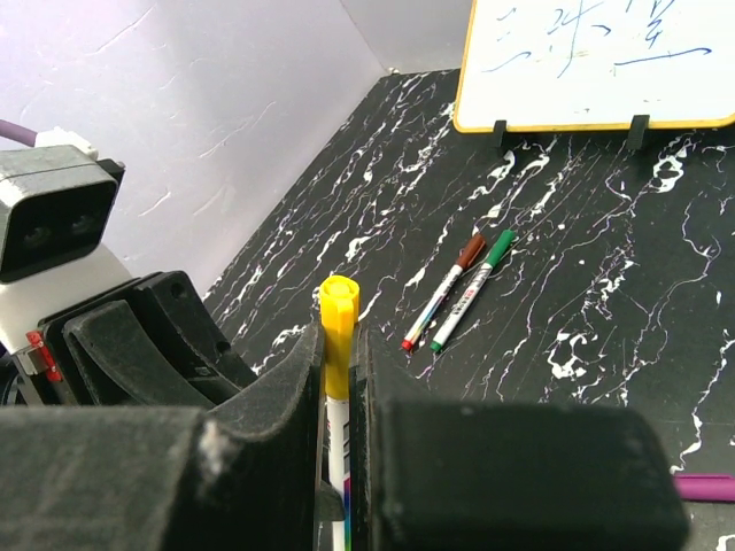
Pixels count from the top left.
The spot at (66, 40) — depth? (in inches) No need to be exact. 23
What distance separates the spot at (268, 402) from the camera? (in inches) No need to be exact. 3
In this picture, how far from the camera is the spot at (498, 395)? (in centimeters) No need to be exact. 37
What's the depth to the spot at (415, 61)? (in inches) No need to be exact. 31
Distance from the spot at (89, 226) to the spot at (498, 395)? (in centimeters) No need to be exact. 31
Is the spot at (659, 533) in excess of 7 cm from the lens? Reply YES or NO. NO.
